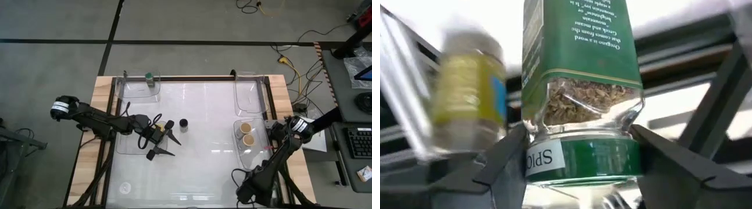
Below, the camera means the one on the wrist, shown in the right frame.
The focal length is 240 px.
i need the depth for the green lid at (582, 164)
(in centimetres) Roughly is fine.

roughly 8 cm

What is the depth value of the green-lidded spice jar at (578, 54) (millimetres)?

roughly 85 mm

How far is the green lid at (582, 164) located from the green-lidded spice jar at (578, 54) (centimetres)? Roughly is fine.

roughly 4 cm

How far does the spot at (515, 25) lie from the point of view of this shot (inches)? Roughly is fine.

roughly 6 in

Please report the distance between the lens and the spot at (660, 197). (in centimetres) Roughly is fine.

roughly 8 cm

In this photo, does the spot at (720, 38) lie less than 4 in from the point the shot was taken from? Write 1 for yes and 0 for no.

0

